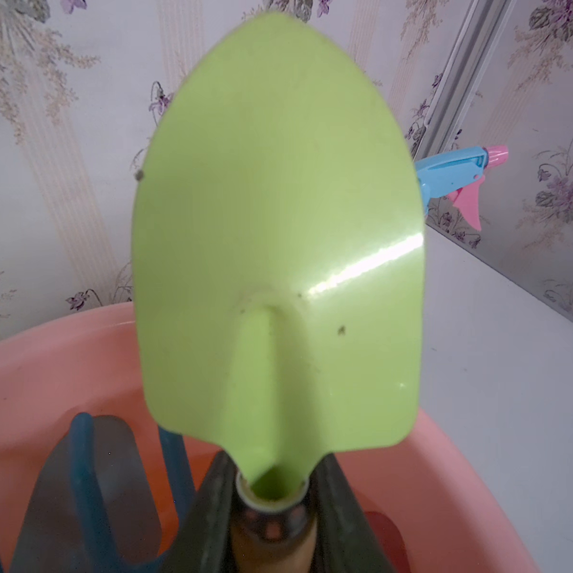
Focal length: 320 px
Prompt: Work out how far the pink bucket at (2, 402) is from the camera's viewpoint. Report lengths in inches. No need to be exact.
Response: 5

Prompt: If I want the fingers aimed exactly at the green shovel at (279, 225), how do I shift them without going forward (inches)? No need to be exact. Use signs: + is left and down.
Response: (0, -3)

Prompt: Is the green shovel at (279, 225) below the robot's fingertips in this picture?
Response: no

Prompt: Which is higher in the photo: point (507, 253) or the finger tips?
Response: point (507, 253)

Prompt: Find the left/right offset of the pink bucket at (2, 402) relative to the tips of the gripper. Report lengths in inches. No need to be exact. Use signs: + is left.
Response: 4

